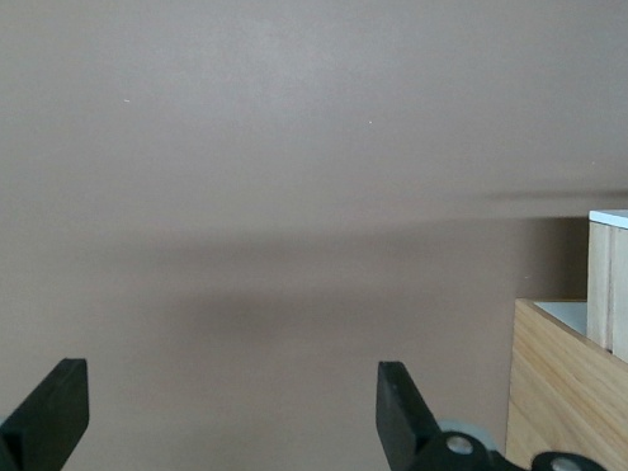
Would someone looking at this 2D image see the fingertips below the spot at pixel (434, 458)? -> nope
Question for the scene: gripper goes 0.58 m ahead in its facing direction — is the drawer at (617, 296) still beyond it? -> nope
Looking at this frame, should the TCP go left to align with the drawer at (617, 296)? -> nope
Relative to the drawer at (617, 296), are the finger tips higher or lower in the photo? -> lower
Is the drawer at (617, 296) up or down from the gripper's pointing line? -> down
